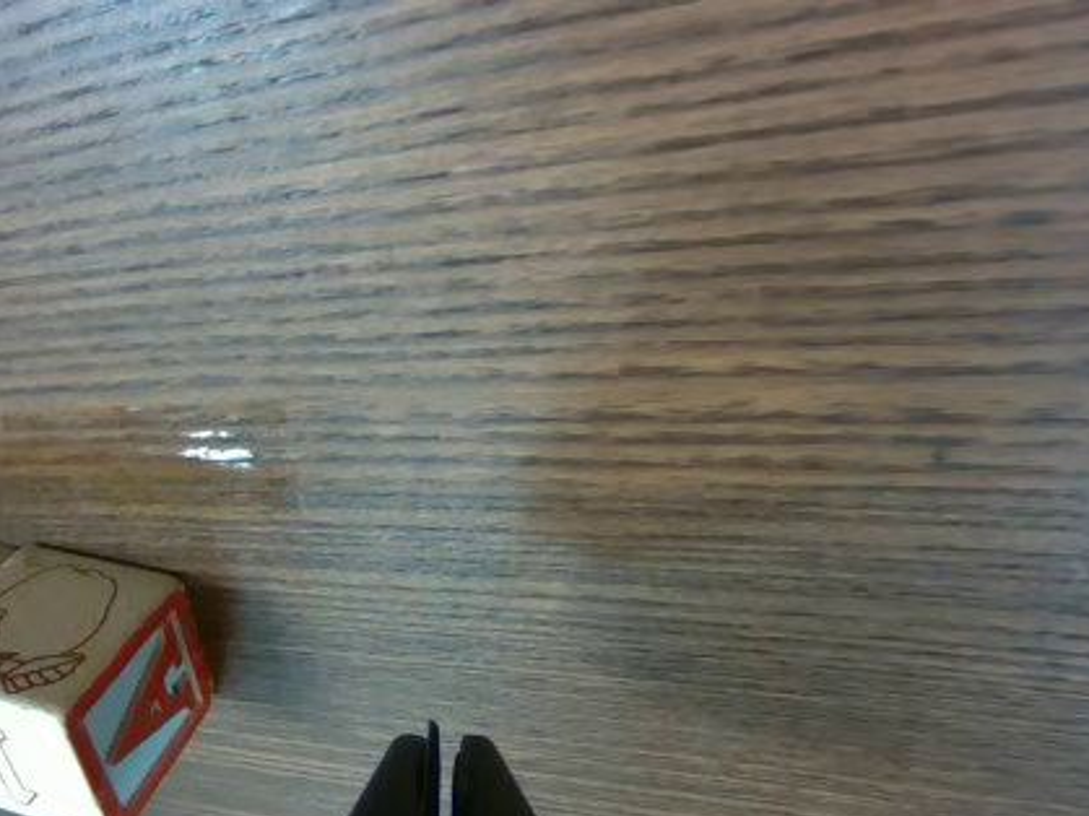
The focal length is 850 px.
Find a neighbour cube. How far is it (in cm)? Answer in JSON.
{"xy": [55, 689], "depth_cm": 11.3}
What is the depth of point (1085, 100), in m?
0.066
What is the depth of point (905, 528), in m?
0.090
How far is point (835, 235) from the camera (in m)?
0.077
